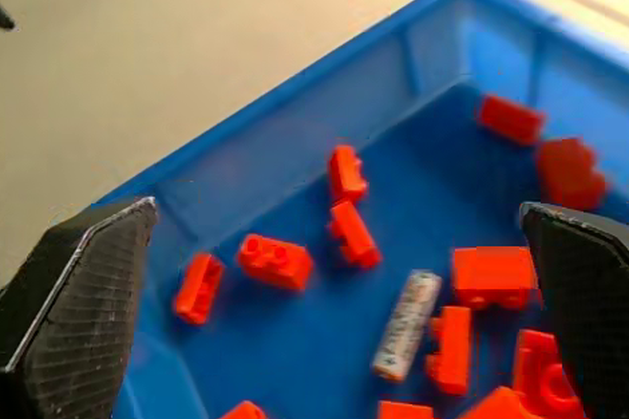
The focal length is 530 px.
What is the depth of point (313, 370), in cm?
21.8
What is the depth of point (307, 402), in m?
0.212
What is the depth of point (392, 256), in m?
0.238
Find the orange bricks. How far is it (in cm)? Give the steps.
Location: (275, 260)
Opposite edges: (239, 254), (310, 272)
Apparent size = √((310 - 239)² + (272 - 254)²) = 73 px
Actual size ≈ 3.4 cm
Distance = focal length · actual size / apparent size = 530 · 3.4 / 73 = 24.7 cm
